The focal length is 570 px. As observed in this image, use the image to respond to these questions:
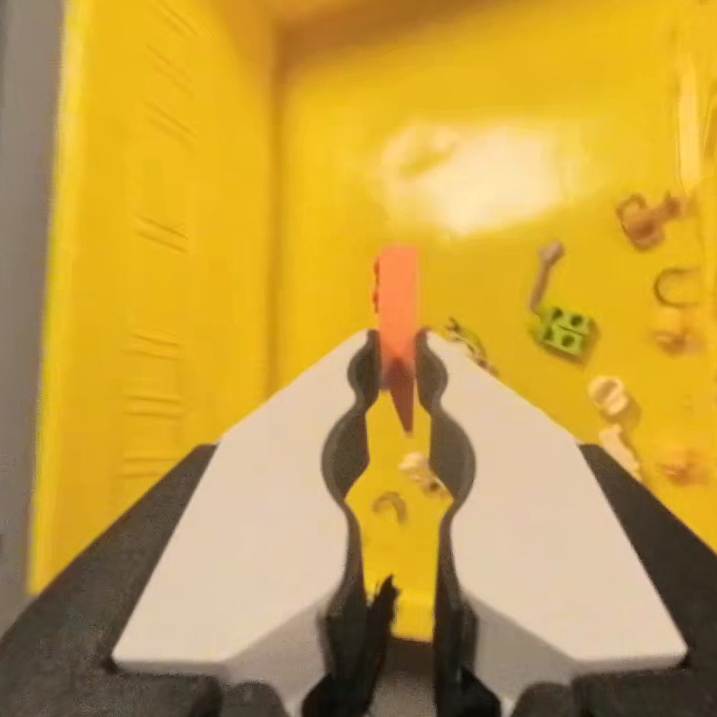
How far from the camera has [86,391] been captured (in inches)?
8.08

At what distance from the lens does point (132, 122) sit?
0.763ft

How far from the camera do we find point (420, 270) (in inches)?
9.88

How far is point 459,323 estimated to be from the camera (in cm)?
23.8

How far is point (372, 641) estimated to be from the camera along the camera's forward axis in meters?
0.23

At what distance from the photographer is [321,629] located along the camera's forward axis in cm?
6.6

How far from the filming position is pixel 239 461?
9.3 cm
